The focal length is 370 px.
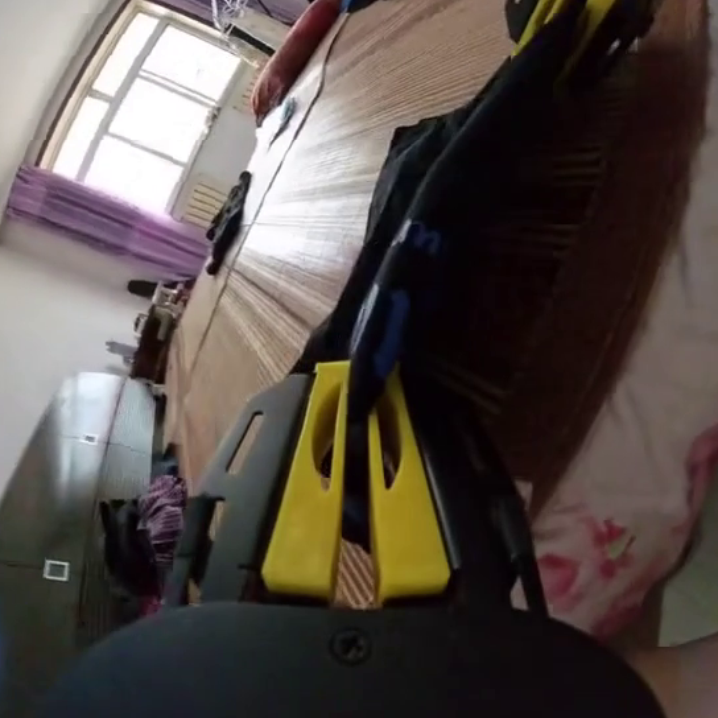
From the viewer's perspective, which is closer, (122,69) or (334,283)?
(334,283)

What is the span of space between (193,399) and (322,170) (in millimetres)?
840

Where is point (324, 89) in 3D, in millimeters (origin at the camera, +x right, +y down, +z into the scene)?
(-117, -933, 1095)

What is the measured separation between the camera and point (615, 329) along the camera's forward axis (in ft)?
0.72

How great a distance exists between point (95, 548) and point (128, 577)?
1.242 ft

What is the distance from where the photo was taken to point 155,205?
437.3cm

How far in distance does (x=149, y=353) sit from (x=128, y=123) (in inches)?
140.65

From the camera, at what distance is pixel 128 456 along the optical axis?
5.436 ft

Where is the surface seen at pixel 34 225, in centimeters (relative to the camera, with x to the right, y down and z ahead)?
(-418.8, -176.0, 355.0)

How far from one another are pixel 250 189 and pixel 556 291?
1.70m

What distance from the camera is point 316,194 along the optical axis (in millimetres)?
798

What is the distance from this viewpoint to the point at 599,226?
0.23 m

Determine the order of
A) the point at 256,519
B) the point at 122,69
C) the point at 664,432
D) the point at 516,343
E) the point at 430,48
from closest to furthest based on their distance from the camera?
the point at 256,519 < the point at 664,432 < the point at 516,343 < the point at 430,48 < the point at 122,69

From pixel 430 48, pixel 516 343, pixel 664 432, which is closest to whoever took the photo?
pixel 664 432

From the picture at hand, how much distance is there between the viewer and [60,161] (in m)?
3.59

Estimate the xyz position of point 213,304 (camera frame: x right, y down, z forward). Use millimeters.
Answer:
(-575, -219, 1399)

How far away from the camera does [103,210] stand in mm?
3889

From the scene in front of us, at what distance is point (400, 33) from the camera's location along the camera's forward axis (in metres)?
0.72

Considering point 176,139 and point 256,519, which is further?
point 176,139

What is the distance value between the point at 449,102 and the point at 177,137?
204.98 inches

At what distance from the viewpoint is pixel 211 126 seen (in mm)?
4281

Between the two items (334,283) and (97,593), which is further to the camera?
(97,593)

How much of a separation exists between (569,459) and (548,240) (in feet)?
0.55
